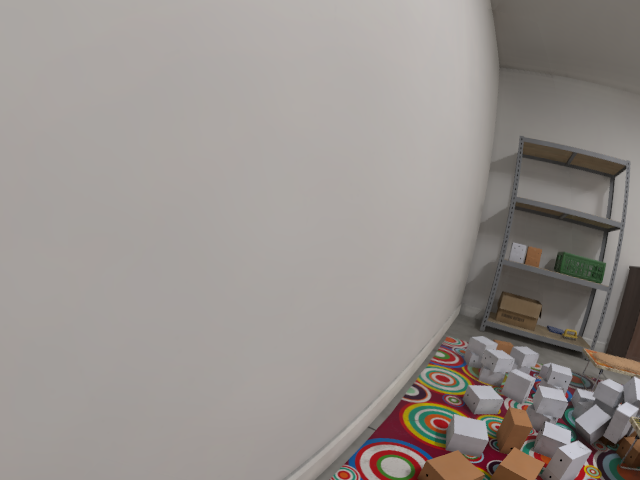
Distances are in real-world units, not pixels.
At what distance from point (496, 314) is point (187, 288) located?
2.719m

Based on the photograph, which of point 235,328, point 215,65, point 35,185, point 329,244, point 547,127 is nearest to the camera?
point 35,185

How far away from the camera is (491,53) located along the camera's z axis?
6.075ft

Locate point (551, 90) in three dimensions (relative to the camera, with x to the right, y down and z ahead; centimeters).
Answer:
(223.7, -144.5, 230.3)

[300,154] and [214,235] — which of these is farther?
[300,154]

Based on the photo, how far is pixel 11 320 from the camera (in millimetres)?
135

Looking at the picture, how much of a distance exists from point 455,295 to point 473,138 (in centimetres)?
117.1

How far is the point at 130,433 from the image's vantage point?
22.6 centimetres

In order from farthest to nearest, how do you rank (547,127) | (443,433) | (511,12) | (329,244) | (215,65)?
1. (547,127)
2. (511,12)
3. (443,433)
4. (329,244)
5. (215,65)

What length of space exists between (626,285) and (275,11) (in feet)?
10.691

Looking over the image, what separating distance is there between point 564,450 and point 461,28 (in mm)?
1452

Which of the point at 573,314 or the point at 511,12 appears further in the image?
the point at 573,314

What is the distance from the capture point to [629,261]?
1907 millimetres

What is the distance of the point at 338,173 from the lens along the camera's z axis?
17.01 inches

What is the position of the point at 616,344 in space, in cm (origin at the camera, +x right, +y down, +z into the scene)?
(250.8, 88.4, 178.9)

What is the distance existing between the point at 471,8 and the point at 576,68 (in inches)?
78.47

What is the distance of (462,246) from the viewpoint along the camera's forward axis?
5.999ft

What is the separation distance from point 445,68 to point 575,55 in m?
2.385

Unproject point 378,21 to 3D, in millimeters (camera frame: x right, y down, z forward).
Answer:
(95, -353, 430)

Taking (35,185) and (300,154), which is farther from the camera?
(300,154)

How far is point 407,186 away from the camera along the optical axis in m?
0.689

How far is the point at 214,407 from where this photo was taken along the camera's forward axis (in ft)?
1.050

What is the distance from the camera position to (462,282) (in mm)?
2402
